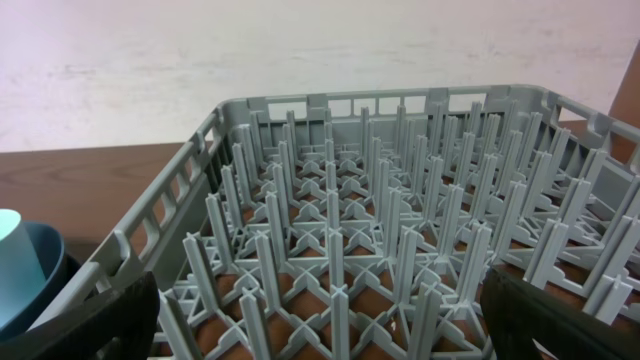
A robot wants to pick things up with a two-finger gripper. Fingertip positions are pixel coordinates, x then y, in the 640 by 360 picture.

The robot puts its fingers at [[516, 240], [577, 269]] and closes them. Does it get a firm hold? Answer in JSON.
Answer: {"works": true}

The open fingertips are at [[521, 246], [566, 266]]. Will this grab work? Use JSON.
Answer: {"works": true}

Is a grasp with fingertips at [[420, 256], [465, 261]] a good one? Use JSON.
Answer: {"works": false, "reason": "finger_hits_object"}

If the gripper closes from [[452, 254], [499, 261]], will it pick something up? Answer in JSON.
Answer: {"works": true}

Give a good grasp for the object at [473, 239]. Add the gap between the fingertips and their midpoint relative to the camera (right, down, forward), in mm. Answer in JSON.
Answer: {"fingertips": [[464, 241], [486, 276]], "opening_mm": 38, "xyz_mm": [118, 60, 242]}

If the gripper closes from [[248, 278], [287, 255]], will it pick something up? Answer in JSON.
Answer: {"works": true}

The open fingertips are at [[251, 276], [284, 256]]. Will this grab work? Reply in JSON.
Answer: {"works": true}

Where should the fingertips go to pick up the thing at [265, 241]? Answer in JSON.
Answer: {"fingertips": [[254, 273], [281, 258]]}

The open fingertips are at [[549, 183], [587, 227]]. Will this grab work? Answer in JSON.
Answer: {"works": false, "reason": "blocked"}

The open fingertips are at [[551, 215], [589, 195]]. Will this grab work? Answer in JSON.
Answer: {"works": true}

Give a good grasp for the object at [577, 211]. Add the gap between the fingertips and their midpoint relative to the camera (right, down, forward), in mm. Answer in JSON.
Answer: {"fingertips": [[552, 201], [596, 210]], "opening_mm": 37, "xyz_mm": [272, 29, 340]}

